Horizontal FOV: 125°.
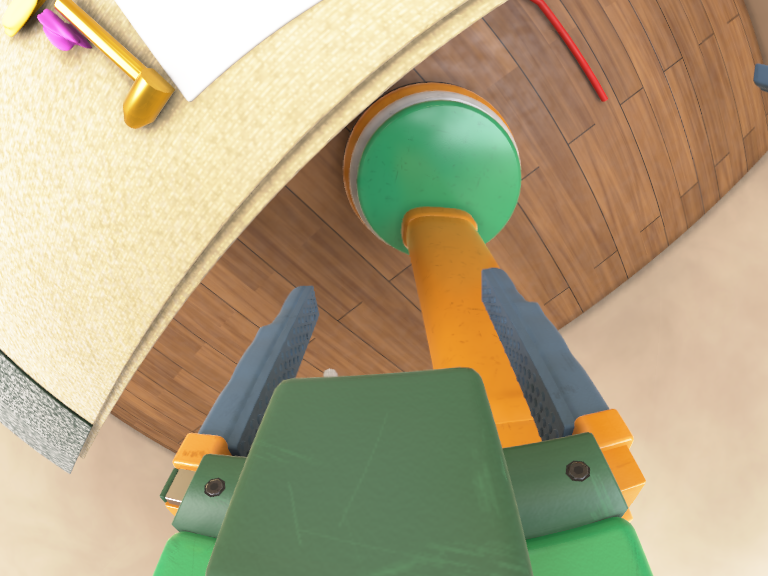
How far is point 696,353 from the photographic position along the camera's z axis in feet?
2.431

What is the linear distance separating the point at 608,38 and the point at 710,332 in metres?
0.897

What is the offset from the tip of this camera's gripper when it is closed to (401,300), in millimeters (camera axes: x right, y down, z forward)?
(47, 37, 923)

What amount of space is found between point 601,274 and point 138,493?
235.3 cm

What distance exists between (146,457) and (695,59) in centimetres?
296.9

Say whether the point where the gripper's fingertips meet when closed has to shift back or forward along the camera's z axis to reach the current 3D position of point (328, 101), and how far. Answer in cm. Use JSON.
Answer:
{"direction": "back", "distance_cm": 3.4}

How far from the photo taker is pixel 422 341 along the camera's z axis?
46.96 inches

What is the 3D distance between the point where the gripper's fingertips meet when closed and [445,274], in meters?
0.346

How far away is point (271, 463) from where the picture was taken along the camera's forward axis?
0.036 meters

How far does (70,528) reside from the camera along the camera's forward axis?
884 mm

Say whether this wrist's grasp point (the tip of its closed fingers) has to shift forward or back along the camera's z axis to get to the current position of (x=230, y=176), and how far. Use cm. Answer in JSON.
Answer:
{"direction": "back", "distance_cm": 1.8}

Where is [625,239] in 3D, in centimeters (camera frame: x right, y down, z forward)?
(82.0, -16.5, 99.4)

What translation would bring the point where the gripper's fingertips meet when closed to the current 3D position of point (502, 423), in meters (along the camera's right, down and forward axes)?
(0.101, 0.121, 0.122)

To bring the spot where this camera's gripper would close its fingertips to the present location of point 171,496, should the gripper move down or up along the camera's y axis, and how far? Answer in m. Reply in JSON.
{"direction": "down", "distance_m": 0.045}

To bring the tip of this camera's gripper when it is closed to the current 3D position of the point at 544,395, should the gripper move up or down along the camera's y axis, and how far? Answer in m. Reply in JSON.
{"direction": "down", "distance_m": 0.027}

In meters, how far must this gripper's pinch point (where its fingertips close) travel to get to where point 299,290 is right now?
0.047

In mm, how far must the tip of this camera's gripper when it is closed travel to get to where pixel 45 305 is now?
273

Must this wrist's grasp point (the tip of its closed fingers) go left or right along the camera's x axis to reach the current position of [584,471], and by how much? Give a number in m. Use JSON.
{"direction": "right", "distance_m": 0.028}

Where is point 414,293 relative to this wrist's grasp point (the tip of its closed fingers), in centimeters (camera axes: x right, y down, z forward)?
(8.7, 1.5, 91.1)

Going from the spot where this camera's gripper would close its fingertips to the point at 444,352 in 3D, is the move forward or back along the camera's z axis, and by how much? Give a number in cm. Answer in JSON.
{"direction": "forward", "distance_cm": 21.9}
